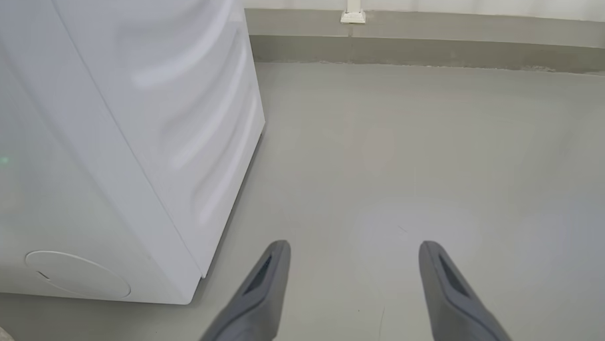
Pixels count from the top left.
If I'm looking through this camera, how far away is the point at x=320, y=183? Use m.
~0.561 m.
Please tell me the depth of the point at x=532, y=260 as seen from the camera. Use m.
~0.400 m.
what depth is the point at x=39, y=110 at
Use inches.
~8.4 in.
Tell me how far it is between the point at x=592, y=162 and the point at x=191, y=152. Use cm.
~66.5 cm.
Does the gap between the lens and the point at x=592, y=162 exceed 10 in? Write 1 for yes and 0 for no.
1
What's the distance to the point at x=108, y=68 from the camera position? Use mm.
~265 mm.
